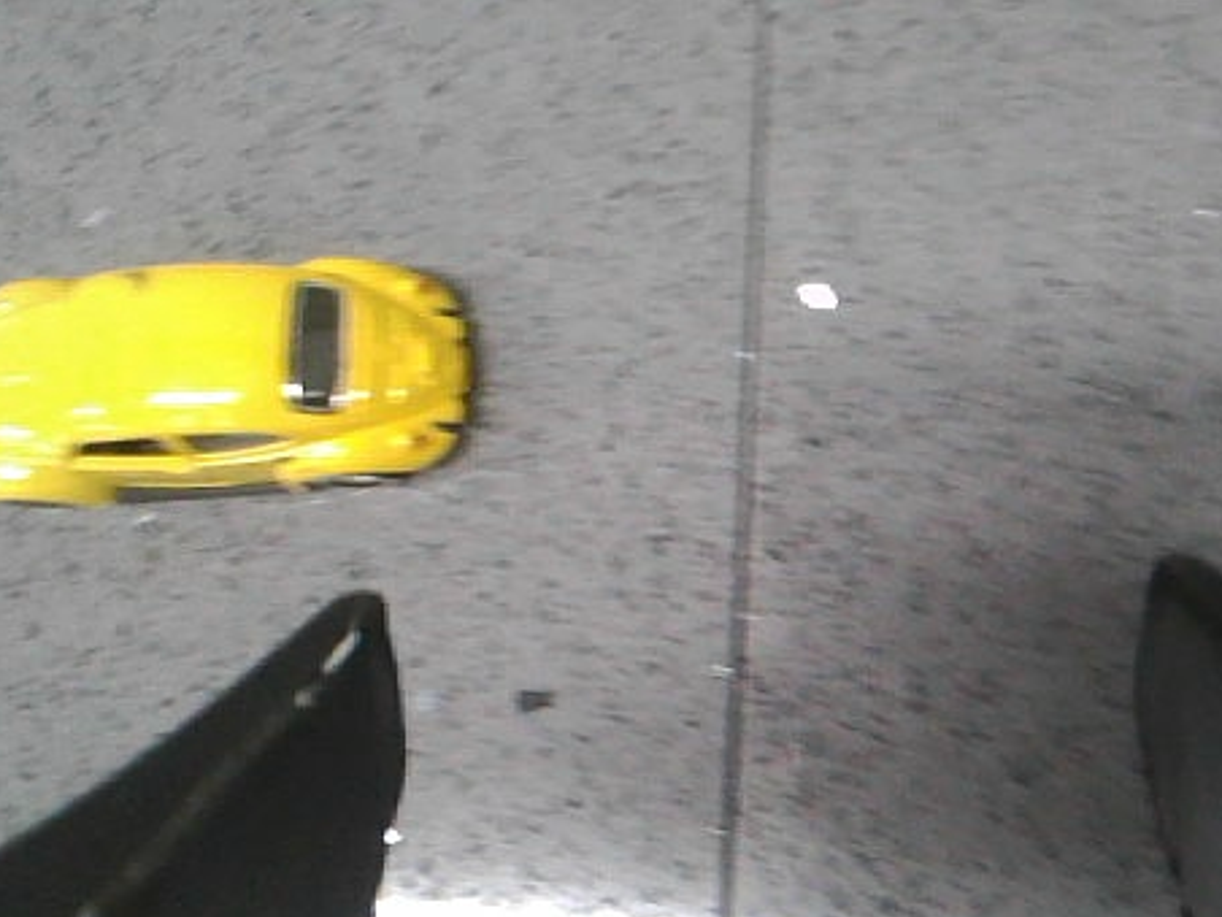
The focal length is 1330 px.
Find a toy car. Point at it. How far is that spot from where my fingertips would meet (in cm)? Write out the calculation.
Where the fingertips would meet: pixel (791, 677), depth ≈ 11.7 cm
Toy car: pixel (185, 377), depth ≈ 25.7 cm
Ahead = object depth - fingertip depth = 25.7 - 11.7 = 14.0 cm
Right of the fingertips ≈ -11.3 cm
Down from the fingertips ≈ -1.9 cm
Distance = √(ahead² + right² + down²) = √(14.0² + (-11.3)² + (-1.9)²) = 18.1 cm
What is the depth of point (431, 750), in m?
0.27
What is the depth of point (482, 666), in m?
0.27
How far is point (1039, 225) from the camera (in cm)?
28.8
